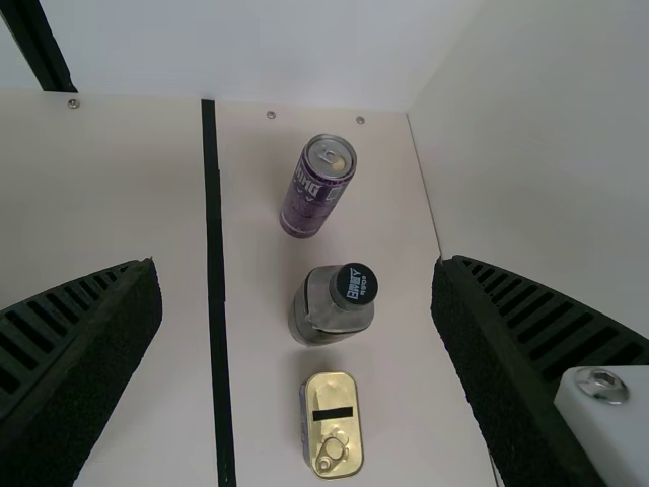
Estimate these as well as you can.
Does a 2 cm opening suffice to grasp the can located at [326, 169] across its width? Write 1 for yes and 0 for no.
0
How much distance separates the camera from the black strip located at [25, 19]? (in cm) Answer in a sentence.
Relative to the camera, the black strip located at [25, 19] sits at a depth of 41.9 cm.
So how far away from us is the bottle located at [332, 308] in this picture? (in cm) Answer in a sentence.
The camera's distance to the bottle located at [332, 308] comes out to 35.6 cm.
